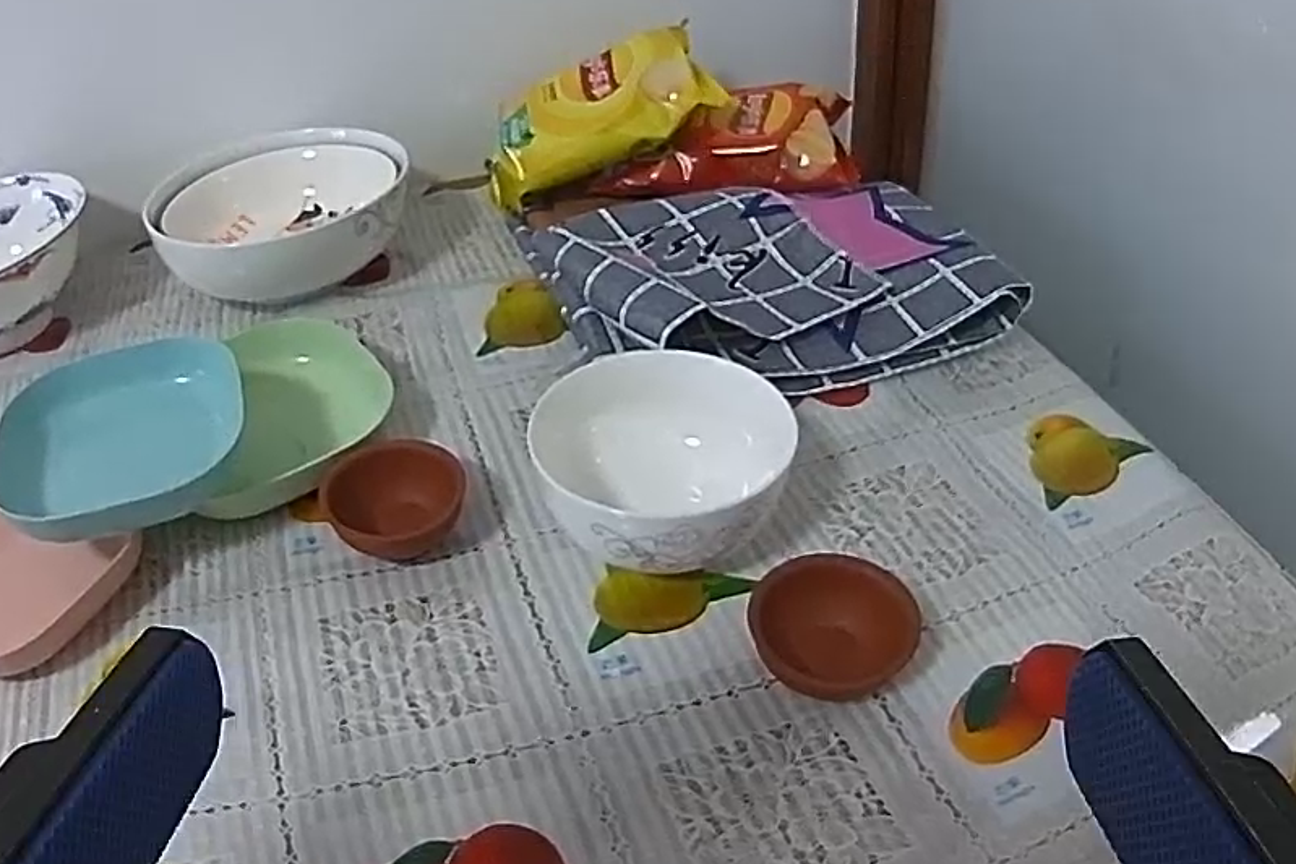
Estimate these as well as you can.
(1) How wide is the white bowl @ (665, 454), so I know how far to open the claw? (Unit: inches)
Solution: It measures about 4.7 in.
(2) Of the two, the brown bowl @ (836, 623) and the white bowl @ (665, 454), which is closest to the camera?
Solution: The nearer one is the brown bowl.
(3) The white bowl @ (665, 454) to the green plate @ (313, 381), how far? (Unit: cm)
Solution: 22.7 cm or so.
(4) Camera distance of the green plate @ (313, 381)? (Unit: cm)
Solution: I'd estimate 58.1 cm.
